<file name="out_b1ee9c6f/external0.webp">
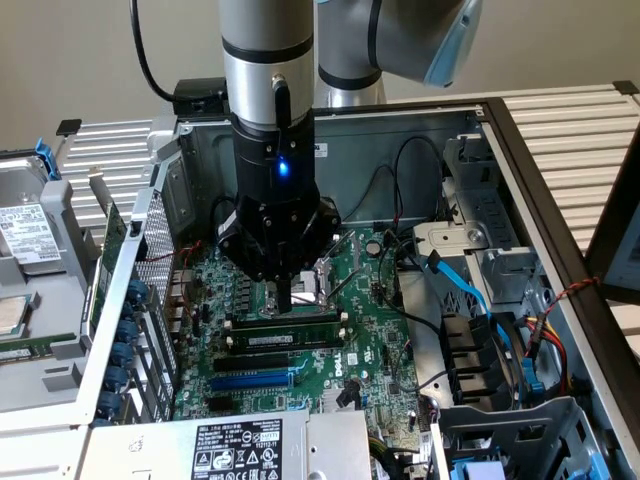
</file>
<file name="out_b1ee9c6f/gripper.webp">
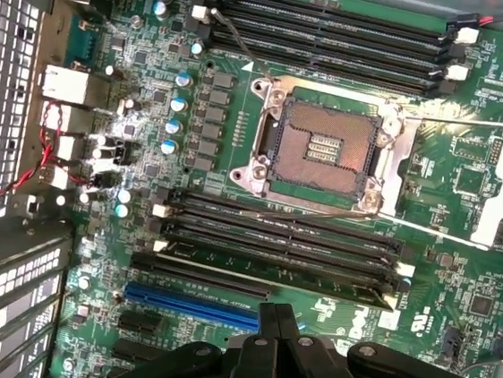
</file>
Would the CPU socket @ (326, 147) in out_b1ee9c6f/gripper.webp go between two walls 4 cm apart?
No.
